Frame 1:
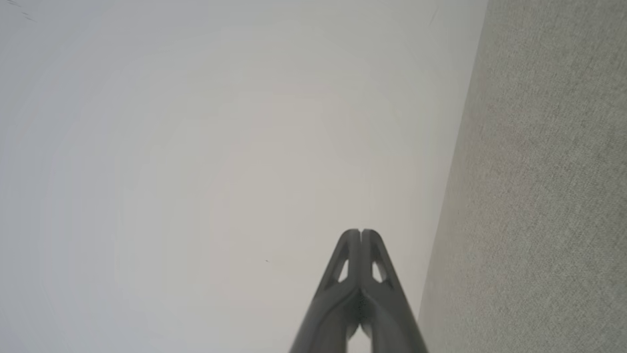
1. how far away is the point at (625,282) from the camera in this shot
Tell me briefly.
About 0.123 m from the camera.
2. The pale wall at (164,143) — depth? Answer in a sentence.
The depth is 0.568 m.
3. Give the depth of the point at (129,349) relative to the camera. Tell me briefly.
Roughly 0.780 m from the viewpoint.
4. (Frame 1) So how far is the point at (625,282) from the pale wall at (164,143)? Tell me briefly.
Somewhere around 0.591 m.
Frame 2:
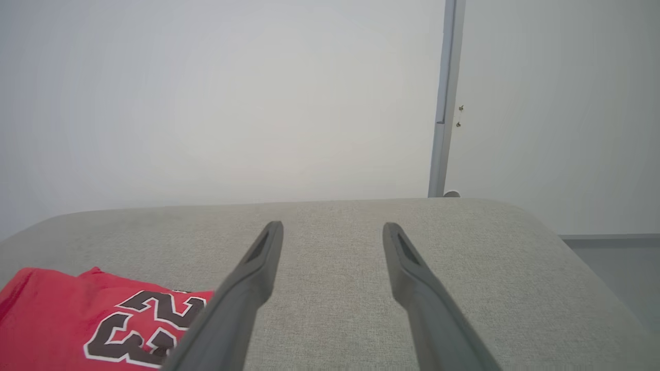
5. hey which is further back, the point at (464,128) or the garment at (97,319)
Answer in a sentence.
My answer is the point at (464,128).
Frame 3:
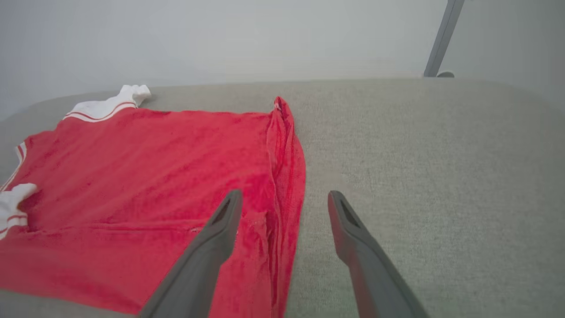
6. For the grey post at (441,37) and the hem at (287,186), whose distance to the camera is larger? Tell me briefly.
The grey post, I'd say.
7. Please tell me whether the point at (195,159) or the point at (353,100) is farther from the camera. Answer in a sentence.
I think the point at (353,100).
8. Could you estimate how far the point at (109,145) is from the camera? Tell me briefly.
About 0.284 m from the camera.
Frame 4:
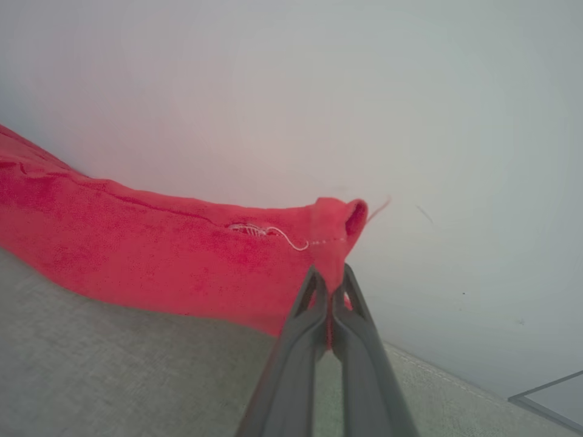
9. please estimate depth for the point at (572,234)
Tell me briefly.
Estimated at 0.201 m.
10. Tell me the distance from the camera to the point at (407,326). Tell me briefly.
About 0.331 m.
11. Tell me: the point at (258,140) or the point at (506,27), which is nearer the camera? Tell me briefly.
Should be the point at (506,27).
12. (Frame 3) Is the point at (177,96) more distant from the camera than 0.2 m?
Yes
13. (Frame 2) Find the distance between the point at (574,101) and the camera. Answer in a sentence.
It's roughly 0.586 m from the lens.
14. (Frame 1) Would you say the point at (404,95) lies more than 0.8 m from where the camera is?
No
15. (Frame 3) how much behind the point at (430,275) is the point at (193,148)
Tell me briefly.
Around 0.104 m, I think.
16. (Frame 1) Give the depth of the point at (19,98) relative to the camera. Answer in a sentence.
It's 0.545 m away.
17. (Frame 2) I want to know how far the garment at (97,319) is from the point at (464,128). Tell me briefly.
approx 0.750 m
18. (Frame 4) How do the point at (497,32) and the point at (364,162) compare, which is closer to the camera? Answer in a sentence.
The nearer one is the point at (497,32).
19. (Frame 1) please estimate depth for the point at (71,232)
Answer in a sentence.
It's roughly 0.650 m from the lens.
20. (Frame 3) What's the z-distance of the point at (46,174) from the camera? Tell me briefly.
Depth: 0.270 m.
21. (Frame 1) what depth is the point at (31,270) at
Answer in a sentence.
It's 0.691 m away.
